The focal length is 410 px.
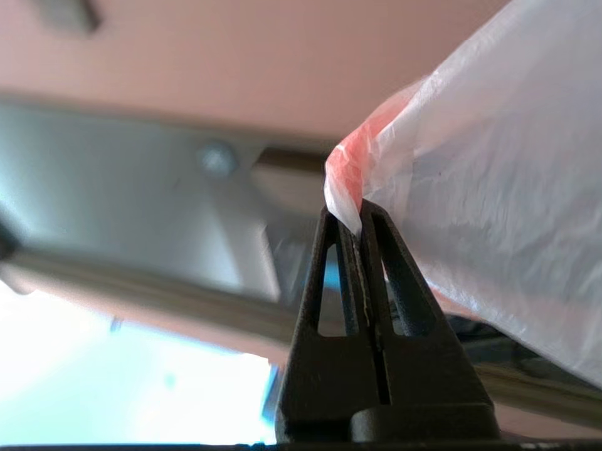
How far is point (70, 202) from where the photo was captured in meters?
0.934

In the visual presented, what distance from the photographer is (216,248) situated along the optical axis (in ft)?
2.907

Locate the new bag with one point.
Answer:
(547,220)

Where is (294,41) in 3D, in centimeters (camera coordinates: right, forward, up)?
(-0.7, 45.9, 21.2)

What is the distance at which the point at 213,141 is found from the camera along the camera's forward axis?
63.2 centimetres

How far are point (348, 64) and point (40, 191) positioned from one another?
81.8 cm

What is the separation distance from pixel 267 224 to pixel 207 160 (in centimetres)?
16.3

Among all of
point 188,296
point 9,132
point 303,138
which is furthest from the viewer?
point 188,296

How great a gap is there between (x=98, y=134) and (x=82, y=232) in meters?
0.403

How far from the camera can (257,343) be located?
103.3 centimetres

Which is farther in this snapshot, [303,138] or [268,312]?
[268,312]

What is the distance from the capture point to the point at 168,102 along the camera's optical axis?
0.597 meters

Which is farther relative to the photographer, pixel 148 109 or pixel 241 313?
pixel 241 313

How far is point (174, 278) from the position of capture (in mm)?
1071

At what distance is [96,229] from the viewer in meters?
0.994

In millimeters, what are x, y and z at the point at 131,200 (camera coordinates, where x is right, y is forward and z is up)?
(-351, 849, 51)

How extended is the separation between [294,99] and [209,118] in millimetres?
148

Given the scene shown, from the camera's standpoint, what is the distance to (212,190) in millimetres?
733
